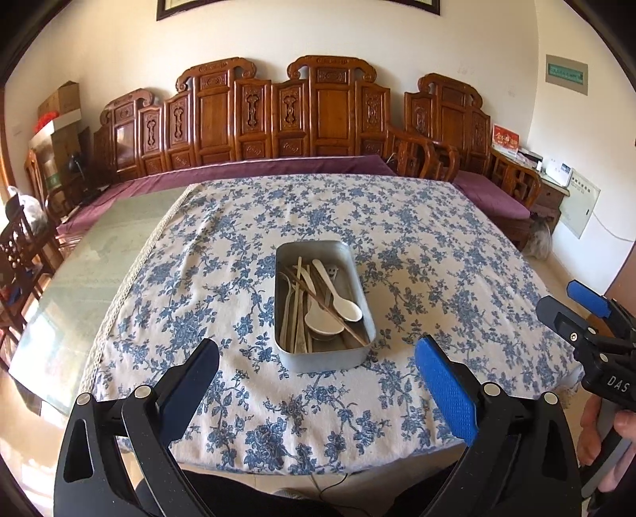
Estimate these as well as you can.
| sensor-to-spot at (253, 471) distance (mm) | 201 |
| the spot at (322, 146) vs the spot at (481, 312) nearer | spot at (481, 312) |
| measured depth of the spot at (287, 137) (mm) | 1265 |
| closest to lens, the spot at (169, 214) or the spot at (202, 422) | spot at (202, 422) |
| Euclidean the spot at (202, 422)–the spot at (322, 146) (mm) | 1422 |
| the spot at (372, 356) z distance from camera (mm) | 317 |
